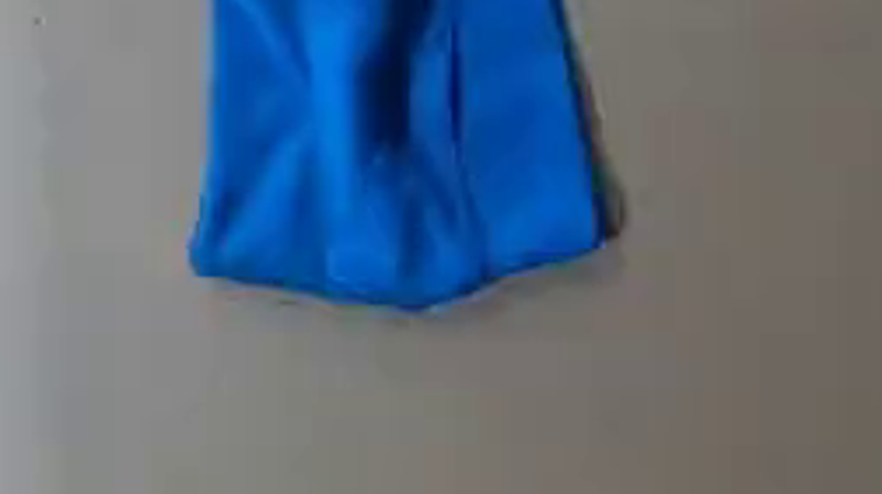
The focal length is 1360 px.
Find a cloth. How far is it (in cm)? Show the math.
Location: (404, 152)
Edge pixels: (214, 76), (560, 22)
Span in pixels = sqrt((560 - 214)**2 + (76 - 22)**2) = 350 px
Actual span ~ 13.6 cm
Depth = focal length * actual span / span in pixels = 1360 * 13.6 / 350 = 52.8 cm
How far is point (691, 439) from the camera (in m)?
0.576
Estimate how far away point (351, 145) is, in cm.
52.0
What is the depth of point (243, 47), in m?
0.522
